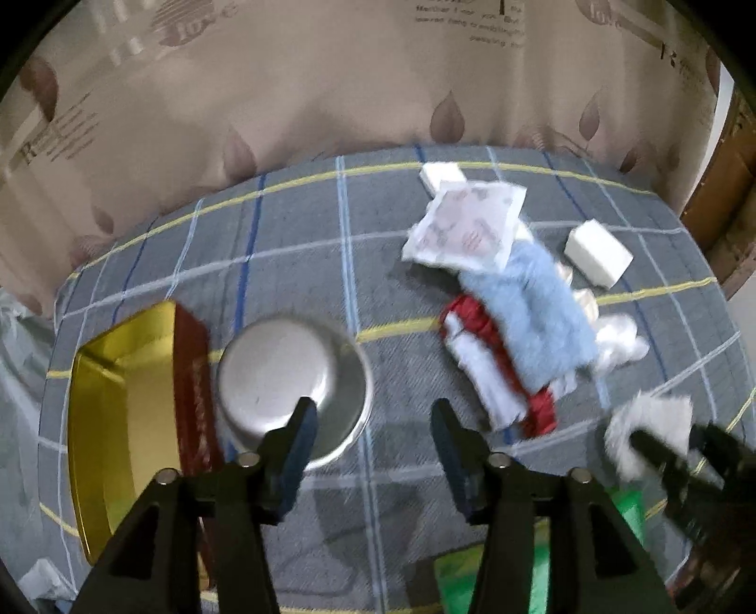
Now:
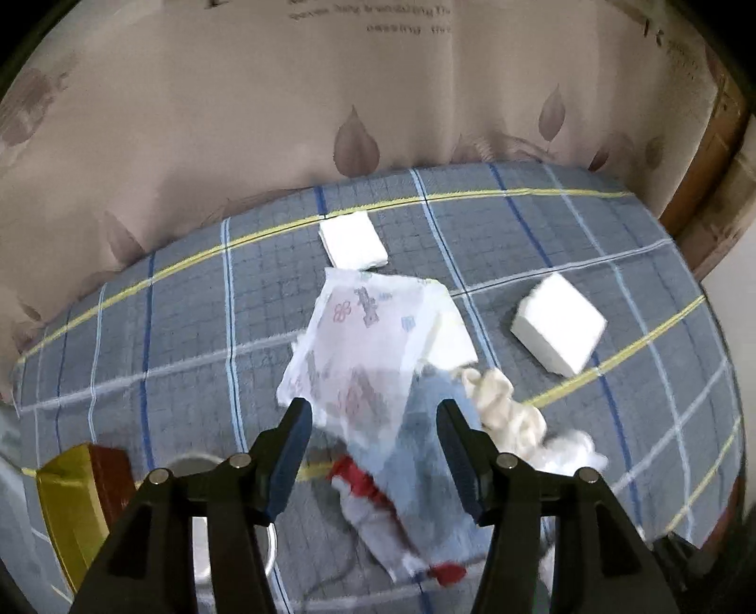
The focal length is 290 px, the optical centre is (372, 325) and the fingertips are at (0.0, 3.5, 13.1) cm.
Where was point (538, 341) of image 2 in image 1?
[585, 257]
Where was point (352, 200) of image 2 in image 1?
[445, 157]
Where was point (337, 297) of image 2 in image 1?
[453, 192]
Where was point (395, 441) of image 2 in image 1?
[505, 270]
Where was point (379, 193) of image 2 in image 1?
[463, 155]
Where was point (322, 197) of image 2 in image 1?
[421, 151]
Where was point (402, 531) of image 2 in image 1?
[507, 362]
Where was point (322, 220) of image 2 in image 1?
[422, 165]
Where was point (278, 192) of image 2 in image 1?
[384, 144]
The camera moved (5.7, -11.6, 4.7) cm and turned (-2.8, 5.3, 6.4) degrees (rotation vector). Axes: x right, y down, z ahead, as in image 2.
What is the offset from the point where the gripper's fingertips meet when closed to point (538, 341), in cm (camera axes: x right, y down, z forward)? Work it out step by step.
Match in image 1: (585, 257)
Lens distortion: too large to triangulate
Estimated depth: about 20.0 cm
Right of the camera: about 12.9 cm
Down from the camera: about 1.3 cm
Offset = (right, down, depth) - fingertips = (12.9, 1.3, 20.0) - (0.0, 3.5, 13.1) = (12.9, -2.2, 6.9) cm
Would closing now pinch that exact spot? no
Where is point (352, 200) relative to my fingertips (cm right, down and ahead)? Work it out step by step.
Match in image 1: (445, 157)
Lens distortion: too large to triangulate
Estimated depth: about 27.2 cm
Right of the camera: about -2.0 cm
Down from the camera: about -12.5 cm
Offset = (right, down, depth) - fingertips = (-2.0, -12.5, 27.2) - (0.0, 3.5, 13.1) = (-2.0, -16.0, 14.1) cm
Would closing now pinch that exact spot? no
